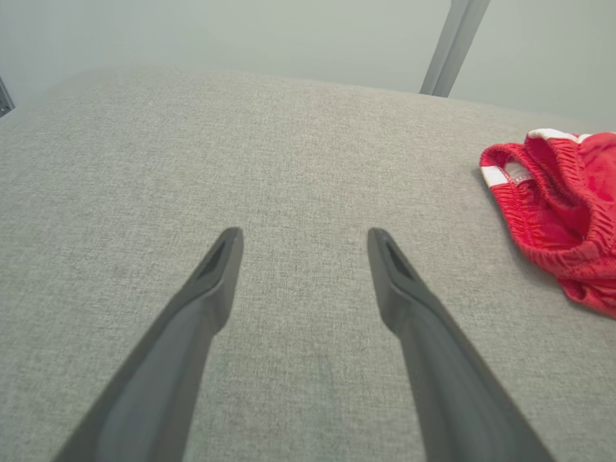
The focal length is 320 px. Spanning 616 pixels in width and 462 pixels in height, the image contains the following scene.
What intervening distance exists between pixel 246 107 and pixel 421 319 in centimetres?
28.7

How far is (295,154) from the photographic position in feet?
0.833

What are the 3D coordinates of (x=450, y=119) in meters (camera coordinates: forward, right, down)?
(0.343, 0.157, -0.123)

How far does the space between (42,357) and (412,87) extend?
768mm

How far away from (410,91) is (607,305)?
0.637m

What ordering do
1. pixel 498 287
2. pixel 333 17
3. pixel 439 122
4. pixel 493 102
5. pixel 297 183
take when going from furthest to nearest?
pixel 493 102
pixel 333 17
pixel 439 122
pixel 297 183
pixel 498 287

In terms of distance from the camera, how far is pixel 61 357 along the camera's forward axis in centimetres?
13.7

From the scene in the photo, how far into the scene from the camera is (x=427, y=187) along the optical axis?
24.5 centimetres

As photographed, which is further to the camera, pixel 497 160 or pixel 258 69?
pixel 258 69

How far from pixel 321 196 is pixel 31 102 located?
1.065 ft

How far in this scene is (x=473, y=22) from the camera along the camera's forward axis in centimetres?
60.8

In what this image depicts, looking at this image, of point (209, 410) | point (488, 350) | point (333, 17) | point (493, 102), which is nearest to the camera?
point (209, 410)

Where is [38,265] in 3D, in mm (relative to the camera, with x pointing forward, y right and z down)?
(163, -147, 19)

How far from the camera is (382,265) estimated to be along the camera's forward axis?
0.296ft

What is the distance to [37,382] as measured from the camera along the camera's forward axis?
0.130 metres

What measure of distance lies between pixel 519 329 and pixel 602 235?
7.4 centimetres

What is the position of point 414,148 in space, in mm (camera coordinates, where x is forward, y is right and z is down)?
(282, 96, -75)

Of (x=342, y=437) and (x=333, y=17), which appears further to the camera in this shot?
(x=333, y=17)

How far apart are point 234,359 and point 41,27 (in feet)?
2.714

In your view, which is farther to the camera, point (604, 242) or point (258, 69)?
point (258, 69)

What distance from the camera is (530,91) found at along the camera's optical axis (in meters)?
0.712

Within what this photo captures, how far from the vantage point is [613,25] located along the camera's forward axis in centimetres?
60.7

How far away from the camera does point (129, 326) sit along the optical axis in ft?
0.491
